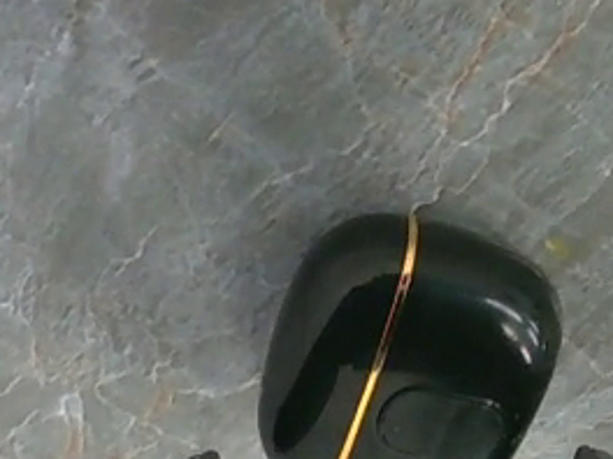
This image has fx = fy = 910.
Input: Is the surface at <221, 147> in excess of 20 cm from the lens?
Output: no
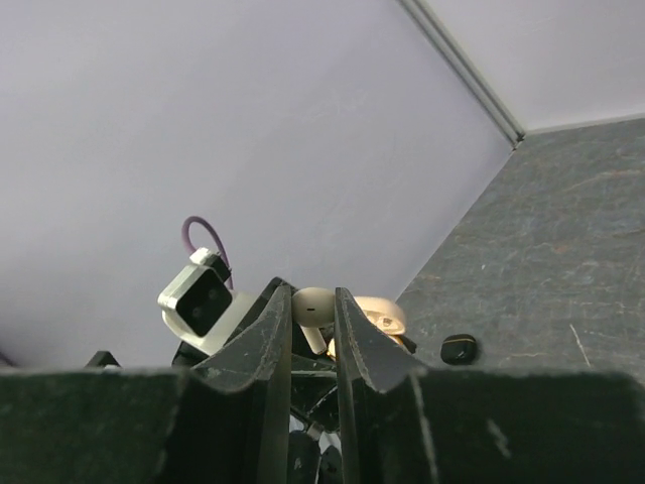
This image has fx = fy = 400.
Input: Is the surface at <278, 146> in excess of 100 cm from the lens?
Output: no
